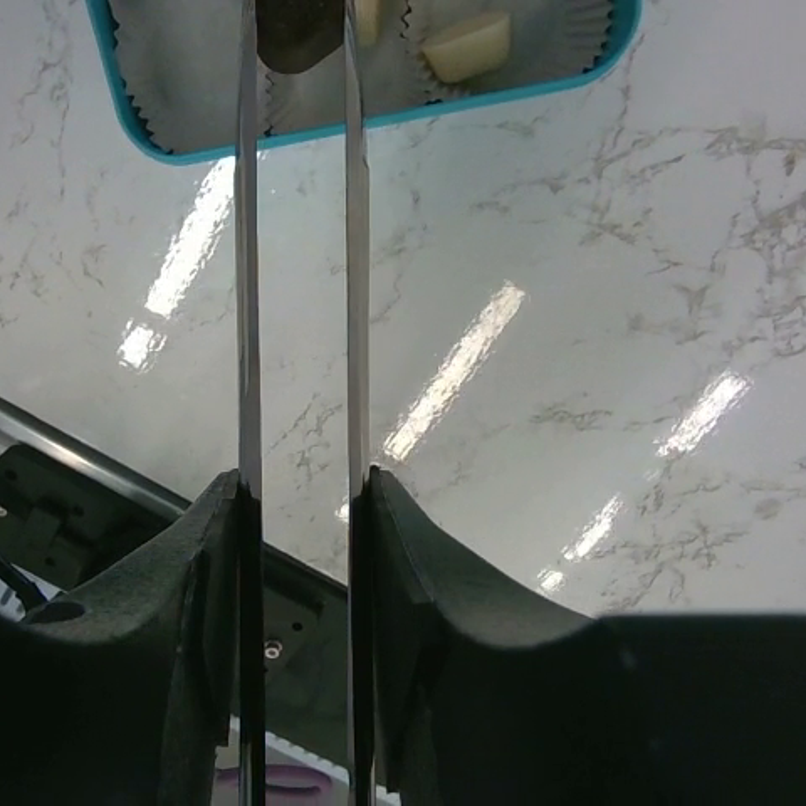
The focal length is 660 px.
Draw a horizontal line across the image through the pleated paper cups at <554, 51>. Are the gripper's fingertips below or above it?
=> Below.
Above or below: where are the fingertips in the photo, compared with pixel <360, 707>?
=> Above.
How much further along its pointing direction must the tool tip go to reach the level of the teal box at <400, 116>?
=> 14.2 centimetres.
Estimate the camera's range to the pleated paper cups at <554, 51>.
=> 26.3 centimetres.
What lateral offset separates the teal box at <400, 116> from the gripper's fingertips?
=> 3.3 centimetres to the right.
